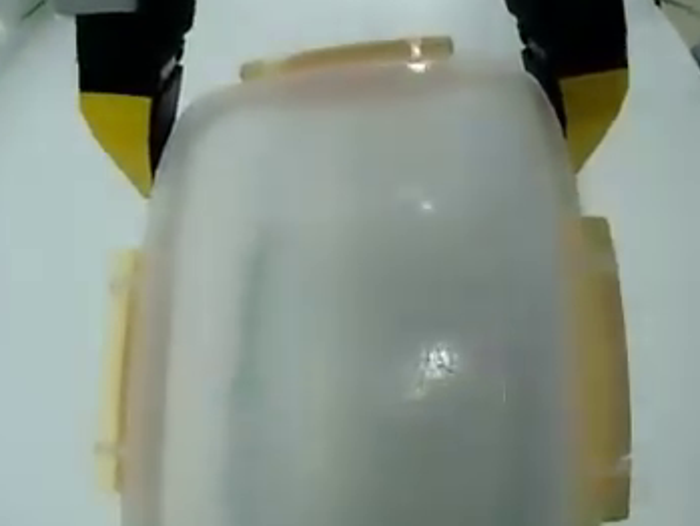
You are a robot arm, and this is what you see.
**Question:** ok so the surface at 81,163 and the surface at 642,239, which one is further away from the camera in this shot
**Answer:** Out of the surface at 81,163 and the surface at 642,239, the one further from the camera is the surface at 81,163.

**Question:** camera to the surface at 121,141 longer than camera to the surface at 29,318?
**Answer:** no

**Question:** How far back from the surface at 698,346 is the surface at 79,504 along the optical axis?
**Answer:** The distance from the camera to the surface at 79,504 minus the distance to the surface at 698,346 comes out to 2.4cm.

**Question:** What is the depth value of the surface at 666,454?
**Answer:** By my estimate, the surface at 666,454 is 11.6cm from the camera.

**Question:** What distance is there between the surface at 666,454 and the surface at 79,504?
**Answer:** The straight-line distance between the surface at 666,454 and the surface at 79,504 is 26.5cm.

